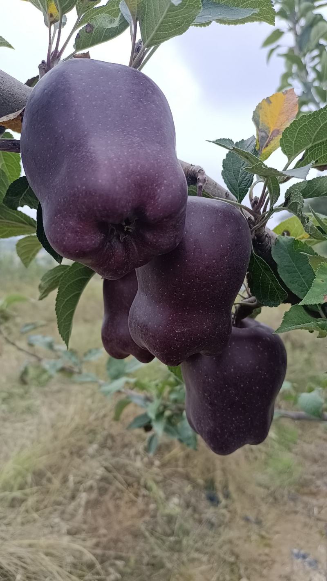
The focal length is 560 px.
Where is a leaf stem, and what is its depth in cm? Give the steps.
Pixel: (133, 41)
Edge pixels: (131, 66), (135, 20)
Span in pixels = √((135 − 131)² + (66 − 20)²) = 46 px
Actual span ≈ 2.2 cm
Depth = focal length × actual span ÷ span in pixels = 560 × 2.2 ÷ 46 = 26.8 cm
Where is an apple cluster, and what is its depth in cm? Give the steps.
Pixel: (151, 244)
Edge pixels: (56, 67), (259, 442)
Span in pixels = √((259 − 56)² + (442 − 67)²) = 426 px
Actual span ≈ 18.0 cm
Depth = focal length × actual span ÷ span in pixels = 560 × 18.0 ÷ 426 = 23.7 cm
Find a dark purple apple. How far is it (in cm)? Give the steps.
Pixel: (104, 165)
Edge pixels: (76, 59), (132, 269)
Span in pixels = √((132 − 76)² + (269 − 59)²) = 217 px
Actual span ≈ 8.6 cm
Depth = focal length × actual span ÷ span in pixels = 560 × 8.6 ÷ 217 = 22.2 cm
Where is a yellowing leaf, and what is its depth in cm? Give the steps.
Pixel: (273, 120)
Edge pixels: (259, 157), (287, 89)
Span in pixels = √((287 − 259)² + (157 − 89)²) = 74 px
Actual span ≈ 4.0 cm
Depth = focal length × actual span ÷ span in pixels = 560 × 4.0 ÷ 74 = 30.3 cm
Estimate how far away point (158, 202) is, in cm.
21.3
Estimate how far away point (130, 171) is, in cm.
21.1
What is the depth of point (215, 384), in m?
0.32
